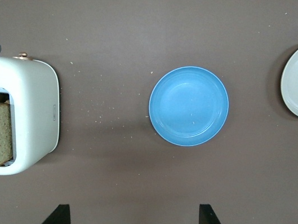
1. on the wrist cam picture how far up or down is the toaster at (35, 113) from where the fingers aim
up 64 mm
2. Should the end effector go left or right so it's aligned with the blue plate at (188, 106)?
right
3. In the wrist cam view, is the blue plate at (188, 106) up or down from where the gripper points, and by how much?
up 77 mm
4. Is it a move to the right to line the TCP up with the toaster at (35, 113)?
no
